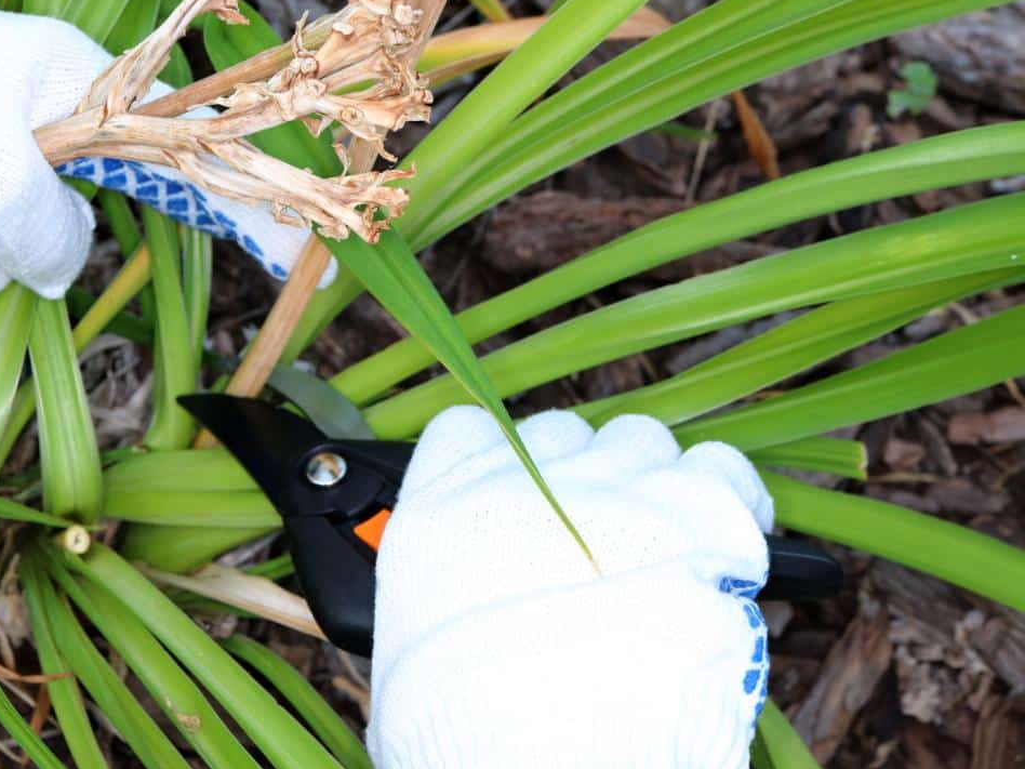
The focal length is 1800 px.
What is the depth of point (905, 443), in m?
0.732
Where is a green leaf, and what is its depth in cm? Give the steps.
Location: (437, 337)
Endpoints: (355, 236), (598, 570)
Span in the image = sqrt((598 - 355)**2 + (570 - 236)**2) = 413 px
Actual span ~ 10.8 cm
Depth = focal length * actual span / span in the image = 1800 * 10.8 / 413 = 47.1 cm
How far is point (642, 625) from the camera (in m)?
0.458
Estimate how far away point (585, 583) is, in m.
0.467
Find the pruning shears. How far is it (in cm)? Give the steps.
Location: (364, 498)
Endpoints: (177, 399), (837, 592)
Span in the image = sqrt((837 - 177)**2 + (592 - 399)**2) = 688 px
Actual span ~ 20.0 cm
Depth = focal length * actual span / span in the image = 1800 * 20.0 / 688 = 52.3 cm
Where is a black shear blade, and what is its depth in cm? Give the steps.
Location: (260, 440)
Endpoints: (189, 394), (305, 509)
Span in the image = sqrt((305 - 189)**2 + (509 - 394)**2) = 163 px
Actual span ~ 5.0 cm
Depth = focal length * actual span / span in the image = 1800 * 5.0 / 163 = 55.2 cm
